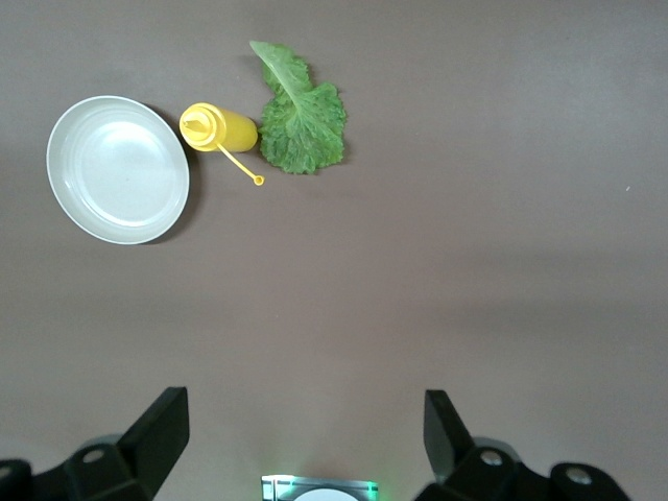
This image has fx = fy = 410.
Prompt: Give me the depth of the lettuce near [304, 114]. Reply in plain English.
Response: Close to 0.513 metres.

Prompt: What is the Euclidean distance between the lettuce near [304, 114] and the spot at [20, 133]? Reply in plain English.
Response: Looks like 0.407 metres.

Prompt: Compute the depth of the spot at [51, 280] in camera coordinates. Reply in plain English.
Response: Maybe 0.617 metres.

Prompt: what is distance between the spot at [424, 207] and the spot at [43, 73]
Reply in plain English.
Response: Approximately 0.546 metres.

